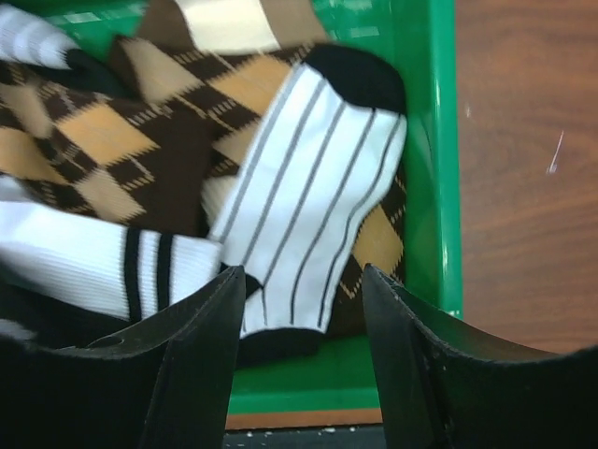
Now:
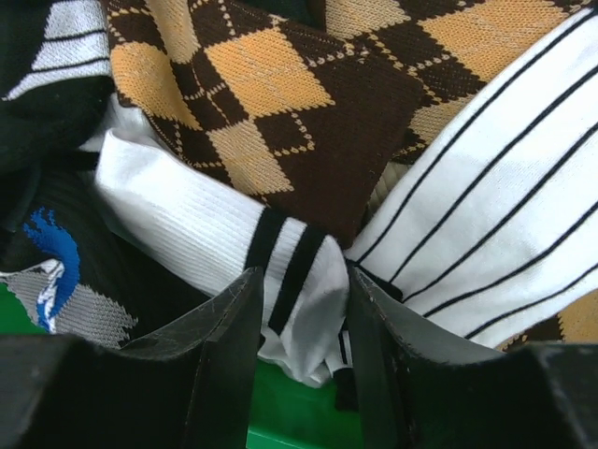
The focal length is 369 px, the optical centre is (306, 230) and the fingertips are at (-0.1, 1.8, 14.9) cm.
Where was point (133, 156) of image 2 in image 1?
[11, 212]
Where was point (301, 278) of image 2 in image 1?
[166, 276]
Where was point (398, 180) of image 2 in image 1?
[226, 191]
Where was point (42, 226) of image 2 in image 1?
out of view
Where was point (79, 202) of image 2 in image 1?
out of view
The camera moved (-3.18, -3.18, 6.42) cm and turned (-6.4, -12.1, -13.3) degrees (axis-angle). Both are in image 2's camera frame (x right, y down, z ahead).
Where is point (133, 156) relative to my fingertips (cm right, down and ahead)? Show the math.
Match in image 1: (11, 212)
Lens distortion: small
Without the rotation = (11, 212) rotated by (6.4, 12.1, 13.3) degrees = (132, 123)
Parallax in y = 123 - 156 = -33 px
Pixels from centre = 123 - 230 = -107 px
Depth = (focal length * move down - pixels from centre * move ahead) / parallax = (369 * (-3.18) - (-107) * 6.42) / (-33) = (-1173.42 - (-686.94)) / (-33) = -486.48 / (-33) = 14.7 cm
Right of the camera = (x - centre x) * depth / focal length = (133 - 306) * 14.7 / 369 = -6.9 cm
Down from the camera = (y - centre y) * depth / focal length = (156 - 230) * 14.7 / 369 = -2.9 cm
From the fingertips = (right, down, depth) - fingertips = (-6.9, -2.9, 14.7) - (-0.1, 1.8, 14.9) = (-6.8, -4.7, -0.2) cm
Is that point where the fingertips would close? no
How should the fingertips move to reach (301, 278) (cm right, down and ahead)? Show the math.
Match in image 1: (166, 276)
Lens distortion: small
Without the rotation = (166, 276) rotated by (6.4, 12.1, 13.3) degrees = (248, 211)
Parallax in y = 211 - 278 = -67 px
Pixels from centre = 211 - 230 = -19 px
Depth = (focal length * move down - pixels from centre * move ahead) / parallax = (369 * (-3.18) - (-19) * 6.42) / (-67) = (-1173.42 - (-121.98)) / (-67) = -1051.44 / (-67) = 15.7 cm
Right of the camera = (x - centre x) * depth / focal length = (301 - 306) * 15.7 / 369 = -0.2 cm
Down from the camera = (y - centre y) * depth / focal length = (278 - 230) * 15.7 / 369 = 2.0 cm
From the fingertips = (right, down, depth) - fingertips = (-0.2, 2.0, 15.7) - (-0.1, 1.8, 14.9) = (-0.1, 0.2, 0.8) cm
Is that point where the fingertips would close? yes
